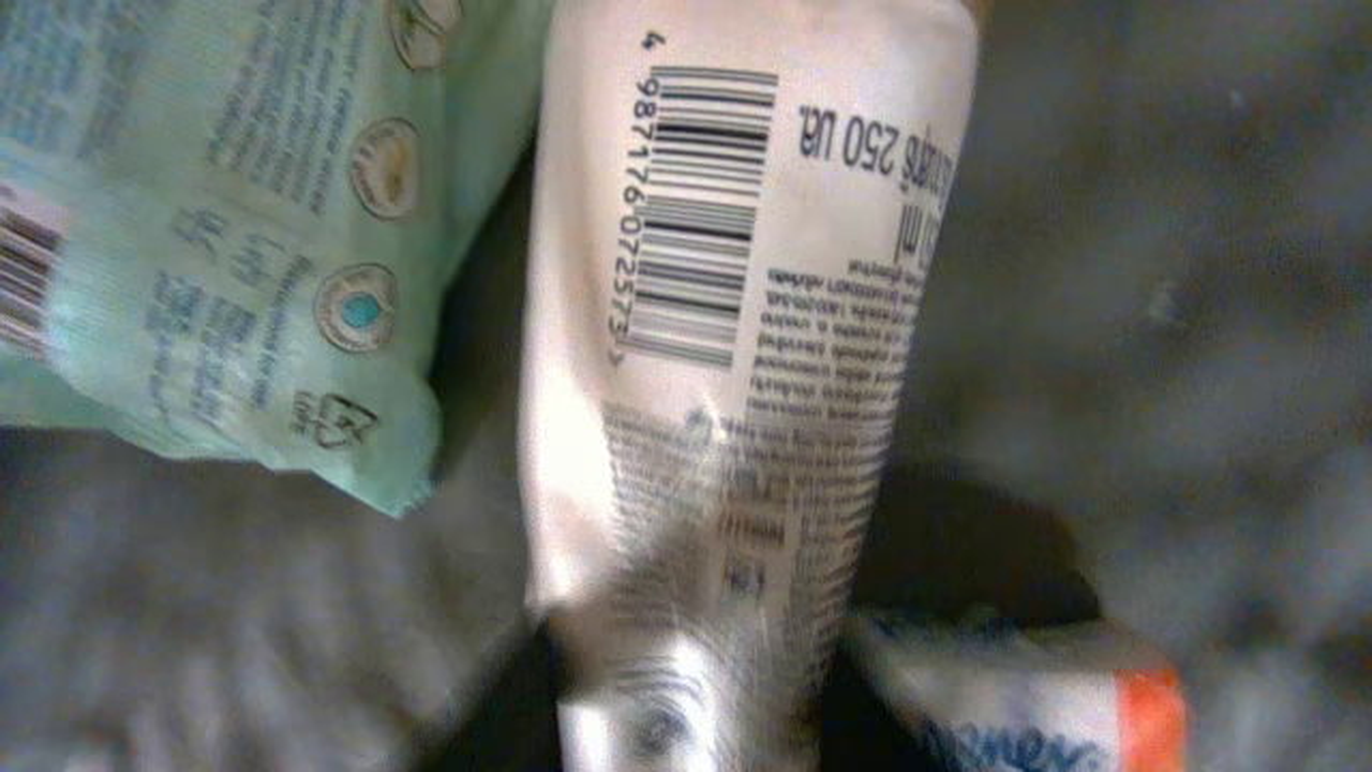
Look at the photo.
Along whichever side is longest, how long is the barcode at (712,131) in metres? 0.028 meters
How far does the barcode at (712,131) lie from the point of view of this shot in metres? 0.066 meters
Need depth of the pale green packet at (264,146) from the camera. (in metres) 0.088 meters
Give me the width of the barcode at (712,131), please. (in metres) 0.012 meters
